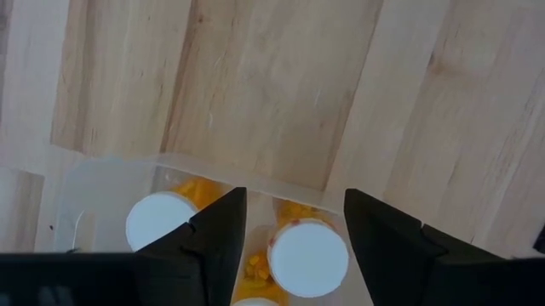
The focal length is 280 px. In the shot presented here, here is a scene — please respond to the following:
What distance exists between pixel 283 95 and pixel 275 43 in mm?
39

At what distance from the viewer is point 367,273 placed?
86 millimetres

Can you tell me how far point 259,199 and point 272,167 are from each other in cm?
2.9

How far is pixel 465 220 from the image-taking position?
0.738 ft

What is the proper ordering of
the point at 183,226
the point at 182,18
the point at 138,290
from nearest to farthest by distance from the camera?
the point at 138,290 → the point at 183,226 → the point at 182,18

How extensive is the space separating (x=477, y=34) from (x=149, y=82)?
0.253 metres

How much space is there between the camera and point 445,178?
0.723 feet

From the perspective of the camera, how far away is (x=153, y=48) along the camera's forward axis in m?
0.213

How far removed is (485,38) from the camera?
0.204m

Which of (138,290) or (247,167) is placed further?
(247,167)

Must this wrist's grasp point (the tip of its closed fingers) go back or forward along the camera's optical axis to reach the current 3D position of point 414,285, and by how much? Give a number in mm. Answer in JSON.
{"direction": "back", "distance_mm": 46}

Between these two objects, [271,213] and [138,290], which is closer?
[138,290]

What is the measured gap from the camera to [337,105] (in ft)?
0.705

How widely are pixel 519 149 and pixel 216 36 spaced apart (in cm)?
25.3

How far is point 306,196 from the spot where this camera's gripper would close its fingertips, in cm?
11.8

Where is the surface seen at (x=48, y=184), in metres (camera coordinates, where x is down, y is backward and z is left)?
(0.024, -0.233, 0.193)

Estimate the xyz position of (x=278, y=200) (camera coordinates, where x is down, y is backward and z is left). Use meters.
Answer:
(0.037, -0.228, -0.003)

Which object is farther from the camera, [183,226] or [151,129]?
[151,129]

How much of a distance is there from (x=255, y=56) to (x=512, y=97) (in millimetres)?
199

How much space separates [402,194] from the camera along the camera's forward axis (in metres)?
0.223

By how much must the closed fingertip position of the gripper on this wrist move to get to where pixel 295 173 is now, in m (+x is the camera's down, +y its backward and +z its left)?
(-0.004, -0.114, -0.007)

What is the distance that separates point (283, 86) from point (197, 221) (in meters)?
0.159

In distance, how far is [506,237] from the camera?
0.226 meters

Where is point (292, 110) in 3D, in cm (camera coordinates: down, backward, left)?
(-3.6, -21.7, -1.4)

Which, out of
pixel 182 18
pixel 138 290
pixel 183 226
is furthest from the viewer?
pixel 182 18

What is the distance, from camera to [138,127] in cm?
22.3

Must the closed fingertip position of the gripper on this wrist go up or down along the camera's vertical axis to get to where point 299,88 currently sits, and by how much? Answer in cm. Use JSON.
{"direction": "up", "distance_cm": 7.1}
